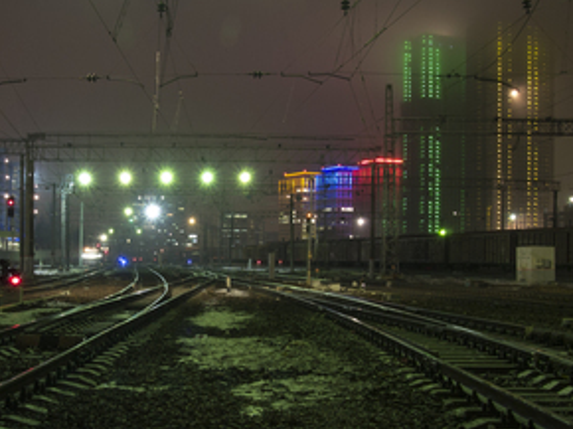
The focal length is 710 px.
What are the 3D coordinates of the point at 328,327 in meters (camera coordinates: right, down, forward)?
(0.93, 2.55, 16.02)

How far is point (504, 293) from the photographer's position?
30840 mm

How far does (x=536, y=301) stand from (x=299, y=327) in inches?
456

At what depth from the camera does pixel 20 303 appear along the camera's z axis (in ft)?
65.4

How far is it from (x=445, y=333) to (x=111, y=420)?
8261 millimetres

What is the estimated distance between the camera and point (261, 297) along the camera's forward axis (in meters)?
26.3

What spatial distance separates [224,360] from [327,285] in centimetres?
2424

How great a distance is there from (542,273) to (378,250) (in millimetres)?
33234

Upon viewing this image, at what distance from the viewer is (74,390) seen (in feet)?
26.2

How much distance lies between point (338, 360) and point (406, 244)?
58067 millimetres

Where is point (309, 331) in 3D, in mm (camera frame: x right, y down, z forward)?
(463, 2519, 15214)

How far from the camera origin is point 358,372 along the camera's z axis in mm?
9983

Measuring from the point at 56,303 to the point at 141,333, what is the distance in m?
7.79

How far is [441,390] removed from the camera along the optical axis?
27.0 feet

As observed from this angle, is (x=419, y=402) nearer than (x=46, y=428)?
No

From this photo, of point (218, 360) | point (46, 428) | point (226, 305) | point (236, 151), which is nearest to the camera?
point (46, 428)

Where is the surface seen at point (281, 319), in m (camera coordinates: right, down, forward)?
(-0.15, 2.66, 17.84)

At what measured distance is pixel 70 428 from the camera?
635 cm

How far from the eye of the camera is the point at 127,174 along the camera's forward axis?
128 feet

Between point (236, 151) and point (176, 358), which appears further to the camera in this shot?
point (236, 151)

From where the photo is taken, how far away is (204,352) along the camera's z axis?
1178 centimetres

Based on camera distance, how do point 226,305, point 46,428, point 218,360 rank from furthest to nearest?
point 226,305 > point 218,360 > point 46,428

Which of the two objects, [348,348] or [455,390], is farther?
[348,348]
